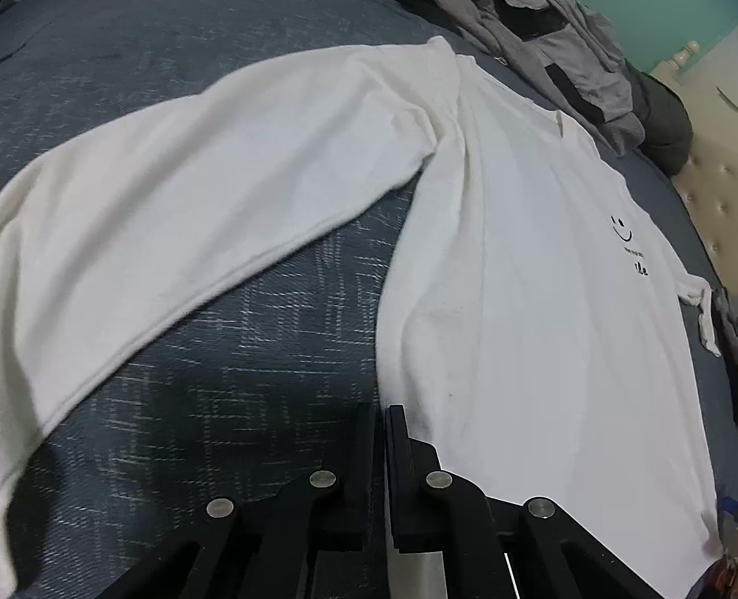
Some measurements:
the dark blue bedcover at pixel <242, 388> vs the point at <325, 249>, which is further away
the point at <325, 249>

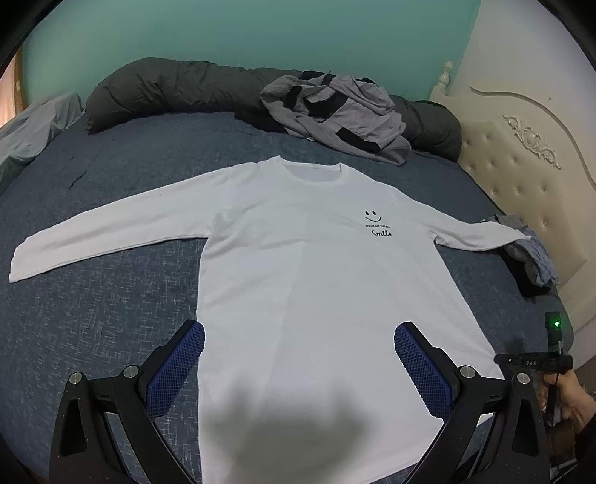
the dark rolled duvet at pixel <177, 90> vs the bed at pixel <109, 297>, which is further away
the dark rolled duvet

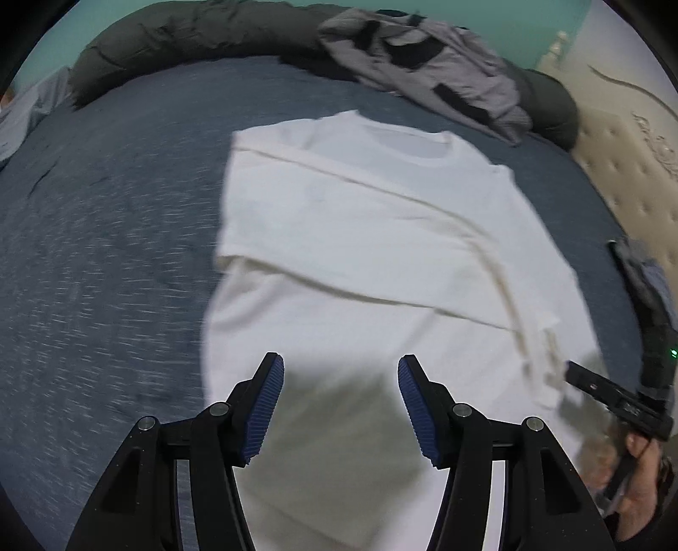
the white T-shirt at pixel <381, 237> vs the point at <389, 470>, which is further away
the white T-shirt at pixel <381, 237>

